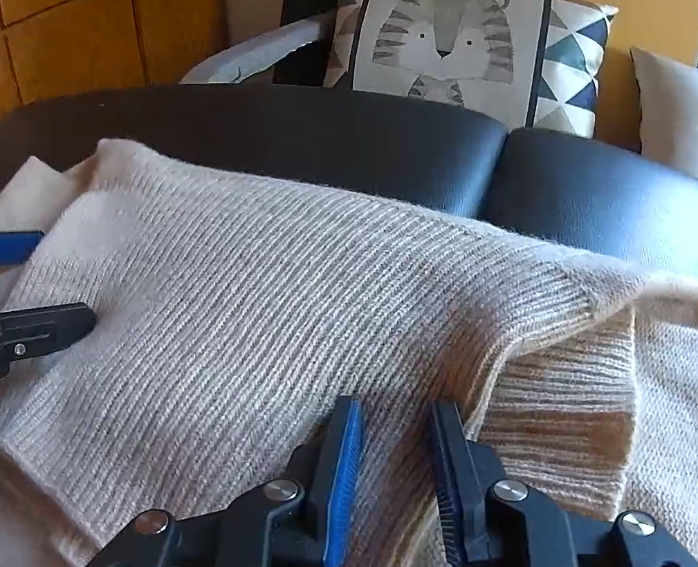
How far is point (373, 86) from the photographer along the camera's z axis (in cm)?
69.5

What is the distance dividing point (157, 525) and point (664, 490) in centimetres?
13.0

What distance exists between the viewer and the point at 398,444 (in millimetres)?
108

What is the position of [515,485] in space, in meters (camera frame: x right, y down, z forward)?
(0.032, 0.040, 0.073)

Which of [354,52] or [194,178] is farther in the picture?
[354,52]

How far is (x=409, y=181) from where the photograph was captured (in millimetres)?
252

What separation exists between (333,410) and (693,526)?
11.4 centimetres

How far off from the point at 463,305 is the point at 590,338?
4.2 centimetres

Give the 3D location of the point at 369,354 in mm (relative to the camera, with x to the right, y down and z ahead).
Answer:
(6, 21, 126)

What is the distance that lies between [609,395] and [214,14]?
55.77 inches

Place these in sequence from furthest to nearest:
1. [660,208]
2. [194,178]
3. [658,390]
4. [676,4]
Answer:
[676,4] → [660,208] → [194,178] → [658,390]

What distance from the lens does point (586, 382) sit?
0.106m

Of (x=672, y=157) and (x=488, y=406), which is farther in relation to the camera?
(x=672, y=157)

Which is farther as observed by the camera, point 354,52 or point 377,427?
point 354,52

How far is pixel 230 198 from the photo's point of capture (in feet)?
0.578

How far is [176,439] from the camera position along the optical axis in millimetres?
114

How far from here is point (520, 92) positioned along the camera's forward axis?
0.603 meters

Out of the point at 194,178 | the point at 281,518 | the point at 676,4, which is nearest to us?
the point at 281,518

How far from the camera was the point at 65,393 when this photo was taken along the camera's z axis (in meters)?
0.125

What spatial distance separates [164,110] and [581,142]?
0.386 metres

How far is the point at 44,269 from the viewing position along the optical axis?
160 millimetres

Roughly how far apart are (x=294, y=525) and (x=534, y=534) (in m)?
0.044

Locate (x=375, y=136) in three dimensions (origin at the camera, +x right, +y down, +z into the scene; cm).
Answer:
(1.8, -10.6, 29.6)
